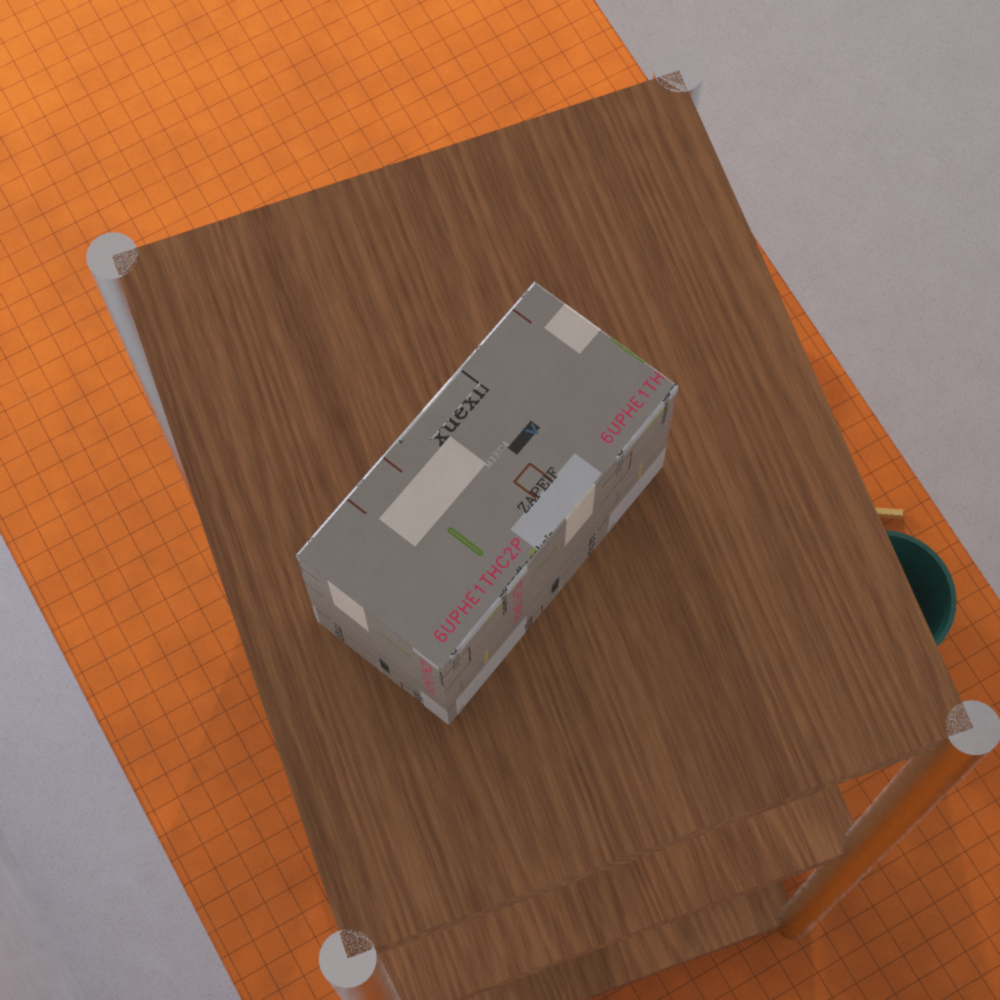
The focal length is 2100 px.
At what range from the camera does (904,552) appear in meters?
1.220

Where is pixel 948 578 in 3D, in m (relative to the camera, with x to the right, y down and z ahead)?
(0.256, 0.045, 1.198)

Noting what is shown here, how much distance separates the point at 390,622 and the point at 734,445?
17.2 centimetres

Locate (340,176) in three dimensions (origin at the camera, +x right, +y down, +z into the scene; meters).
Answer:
(-0.105, -0.214, 1.386)

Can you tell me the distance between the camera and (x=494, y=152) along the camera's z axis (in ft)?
2.688

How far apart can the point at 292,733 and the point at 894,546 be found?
56.5cm

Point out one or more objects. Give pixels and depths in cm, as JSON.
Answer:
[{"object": "box", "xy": [489, 501], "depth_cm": 68.7}]

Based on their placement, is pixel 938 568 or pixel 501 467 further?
pixel 938 568

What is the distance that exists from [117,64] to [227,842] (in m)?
0.535

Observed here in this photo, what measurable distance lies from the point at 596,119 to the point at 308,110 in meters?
0.612

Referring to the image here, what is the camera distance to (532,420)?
2.284ft

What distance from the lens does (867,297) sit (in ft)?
6.879

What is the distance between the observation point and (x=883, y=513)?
4.268ft

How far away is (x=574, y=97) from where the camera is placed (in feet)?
4.608

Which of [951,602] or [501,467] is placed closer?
[501,467]

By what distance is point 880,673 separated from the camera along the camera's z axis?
0.750 m

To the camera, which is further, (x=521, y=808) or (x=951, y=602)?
(x=951, y=602)

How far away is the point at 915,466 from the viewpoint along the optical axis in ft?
6.685
